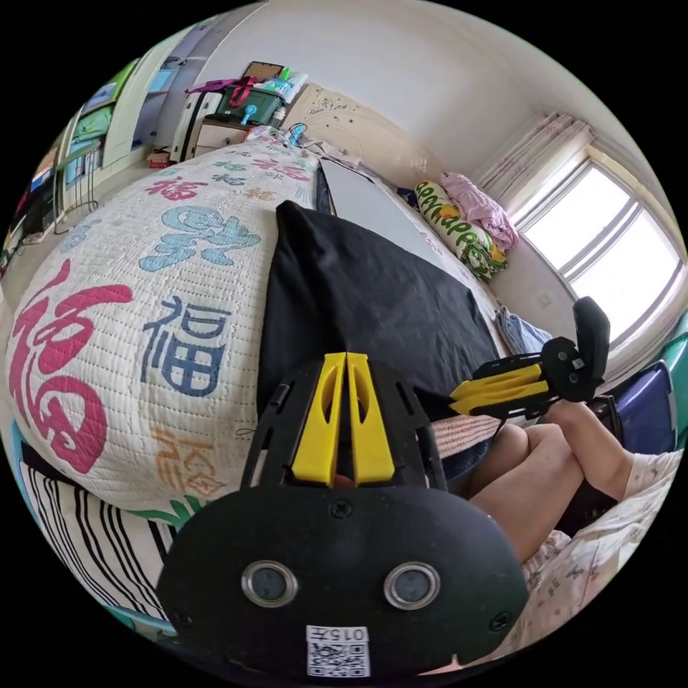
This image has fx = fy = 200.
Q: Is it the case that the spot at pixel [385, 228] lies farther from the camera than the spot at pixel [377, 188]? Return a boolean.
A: False
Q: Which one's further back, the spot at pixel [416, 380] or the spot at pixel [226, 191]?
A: spot at pixel [226, 191]
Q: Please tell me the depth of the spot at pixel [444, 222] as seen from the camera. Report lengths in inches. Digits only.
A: 56.2
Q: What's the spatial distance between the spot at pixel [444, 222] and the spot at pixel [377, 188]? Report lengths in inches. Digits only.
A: 26.4
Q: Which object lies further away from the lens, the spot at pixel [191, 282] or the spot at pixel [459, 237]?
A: spot at pixel [459, 237]
